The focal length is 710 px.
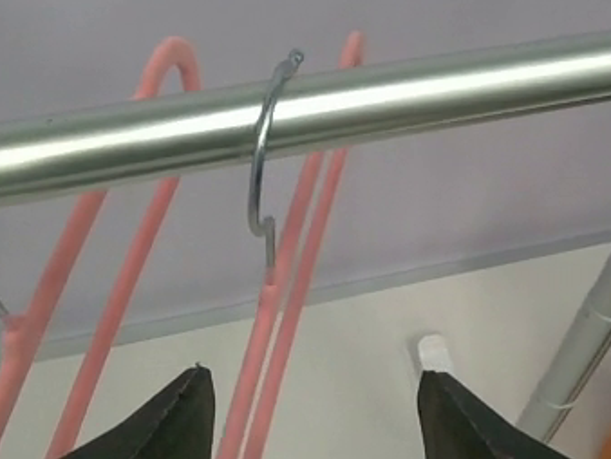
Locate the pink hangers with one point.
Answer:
(268, 302)

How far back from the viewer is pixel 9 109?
504 mm

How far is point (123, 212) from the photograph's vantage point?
0.607 meters

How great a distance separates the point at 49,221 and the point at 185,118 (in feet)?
1.491

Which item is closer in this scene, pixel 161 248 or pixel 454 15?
pixel 454 15

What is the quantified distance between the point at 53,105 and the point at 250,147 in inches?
14.78

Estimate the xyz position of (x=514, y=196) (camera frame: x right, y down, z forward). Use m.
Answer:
(0.219, -0.034, 0.738)

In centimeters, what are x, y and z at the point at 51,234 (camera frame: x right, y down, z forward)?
(-21.4, 0.5, 60.2)

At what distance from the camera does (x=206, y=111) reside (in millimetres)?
177

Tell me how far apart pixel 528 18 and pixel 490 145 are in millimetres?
133

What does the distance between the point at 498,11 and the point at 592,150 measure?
0.759 feet

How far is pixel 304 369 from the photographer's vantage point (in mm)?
689

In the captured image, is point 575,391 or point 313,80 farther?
point 575,391

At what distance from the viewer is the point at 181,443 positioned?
0.114 meters

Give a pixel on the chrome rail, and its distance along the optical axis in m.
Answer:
(508, 73), 0.194 m

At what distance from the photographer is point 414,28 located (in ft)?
1.792

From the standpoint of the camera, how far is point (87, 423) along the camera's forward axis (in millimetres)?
643

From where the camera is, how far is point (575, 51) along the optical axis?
198 millimetres

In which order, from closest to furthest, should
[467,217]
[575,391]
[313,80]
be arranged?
[313,80]
[575,391]
[467,217]
